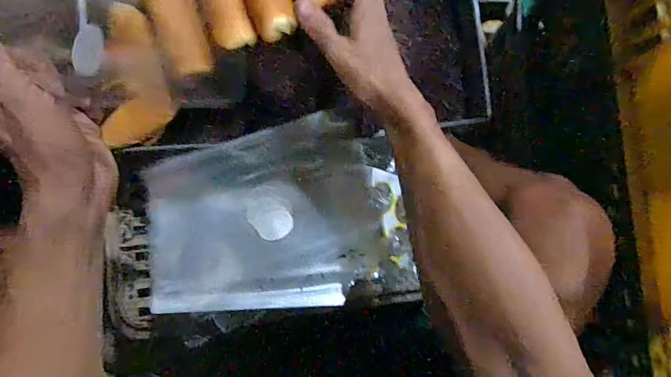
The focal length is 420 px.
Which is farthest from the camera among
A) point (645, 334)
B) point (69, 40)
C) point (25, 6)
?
point (69, 40)

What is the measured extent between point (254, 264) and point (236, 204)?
70 mm

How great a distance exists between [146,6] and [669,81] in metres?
0.488

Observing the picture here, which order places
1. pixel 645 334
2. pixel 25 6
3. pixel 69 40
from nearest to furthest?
1. pixel 645 334
2. pixel 25 6
3. pixel 69 40

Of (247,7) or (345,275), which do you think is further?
(345,275)

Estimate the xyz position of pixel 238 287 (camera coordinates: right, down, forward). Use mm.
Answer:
(-108, 109, 461)

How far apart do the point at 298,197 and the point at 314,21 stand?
0.193 m

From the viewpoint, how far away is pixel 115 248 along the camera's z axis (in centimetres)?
47.6

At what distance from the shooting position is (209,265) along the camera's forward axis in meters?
0.458

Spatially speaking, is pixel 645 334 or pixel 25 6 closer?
pixel 645 334

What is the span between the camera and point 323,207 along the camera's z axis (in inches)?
18.75

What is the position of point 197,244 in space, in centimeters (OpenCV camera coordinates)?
(-15.2, 6.2, 45.7)

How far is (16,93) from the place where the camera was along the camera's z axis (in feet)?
0.817

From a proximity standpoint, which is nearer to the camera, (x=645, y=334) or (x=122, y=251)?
(x=645, y=334)

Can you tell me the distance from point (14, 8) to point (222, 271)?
0.336 metres

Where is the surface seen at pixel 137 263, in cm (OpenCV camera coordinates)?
(-23.2, 8.8, 48.7)

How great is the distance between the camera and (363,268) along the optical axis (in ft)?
1.539

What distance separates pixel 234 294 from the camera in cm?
45.9

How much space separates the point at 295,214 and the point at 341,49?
0.635 feet

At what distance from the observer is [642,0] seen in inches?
14.62

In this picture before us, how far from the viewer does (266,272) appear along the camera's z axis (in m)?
0.467

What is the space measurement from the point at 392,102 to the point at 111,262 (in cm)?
36.2

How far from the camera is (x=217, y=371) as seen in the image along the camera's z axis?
42.8 cm
